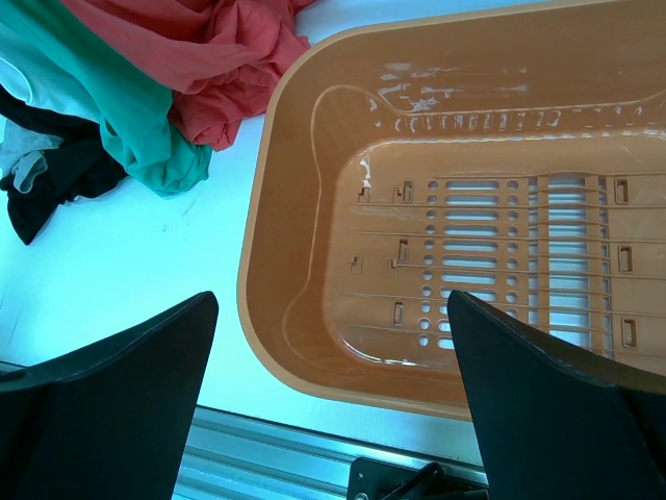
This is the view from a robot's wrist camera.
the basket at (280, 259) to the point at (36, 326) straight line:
44.0 cm
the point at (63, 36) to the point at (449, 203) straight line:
37.1 cm
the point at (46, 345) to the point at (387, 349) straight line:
46.5 cm
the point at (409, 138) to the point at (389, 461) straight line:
32.5 cm
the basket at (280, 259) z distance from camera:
32.8 cm
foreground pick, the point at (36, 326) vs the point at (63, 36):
The point at (63, 36)
